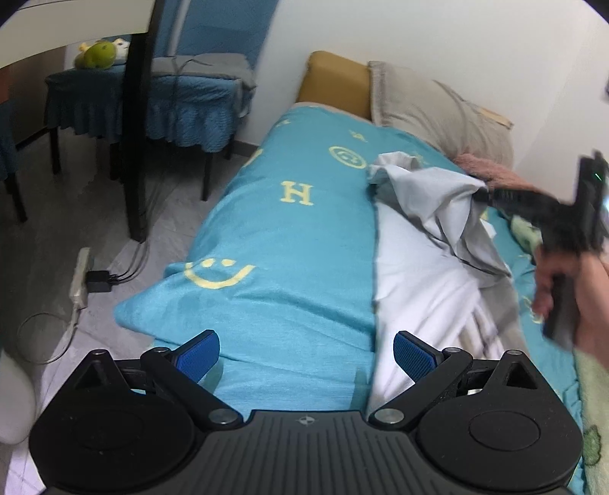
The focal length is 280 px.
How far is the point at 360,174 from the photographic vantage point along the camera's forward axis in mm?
471

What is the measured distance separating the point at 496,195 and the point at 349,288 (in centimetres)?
17.1

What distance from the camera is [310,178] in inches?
16.01

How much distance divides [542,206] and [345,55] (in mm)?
1018

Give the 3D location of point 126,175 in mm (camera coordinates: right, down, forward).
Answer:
(-443, -220, 563)

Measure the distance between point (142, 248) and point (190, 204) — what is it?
0.246 meters

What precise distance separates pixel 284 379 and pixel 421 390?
13.2cm

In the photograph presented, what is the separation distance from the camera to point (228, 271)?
245mm

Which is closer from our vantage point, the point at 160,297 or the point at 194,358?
the point at 194,358

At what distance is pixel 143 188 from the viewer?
62.2 centimetres

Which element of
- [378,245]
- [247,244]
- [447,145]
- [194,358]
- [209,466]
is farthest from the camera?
[447,145]

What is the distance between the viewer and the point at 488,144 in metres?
0.844

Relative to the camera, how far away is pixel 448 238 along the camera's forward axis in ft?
1.081

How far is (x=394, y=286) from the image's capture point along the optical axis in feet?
0.904

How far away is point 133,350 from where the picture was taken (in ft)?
1.644

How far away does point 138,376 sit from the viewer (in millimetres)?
81

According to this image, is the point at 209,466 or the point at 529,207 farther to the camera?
the point at 529,207

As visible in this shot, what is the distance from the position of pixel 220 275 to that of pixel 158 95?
2.338 ft

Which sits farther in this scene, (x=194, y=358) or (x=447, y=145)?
(x=447, y=145)

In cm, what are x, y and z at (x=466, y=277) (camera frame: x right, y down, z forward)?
(19.0, 1.4, 30.3)

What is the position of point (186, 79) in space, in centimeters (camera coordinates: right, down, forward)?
(-33.5, -51.5, 60.4)

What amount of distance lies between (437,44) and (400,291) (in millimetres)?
1109

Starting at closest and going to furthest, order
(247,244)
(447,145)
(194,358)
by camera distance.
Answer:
(194,358) → (247,244) → (447,145)
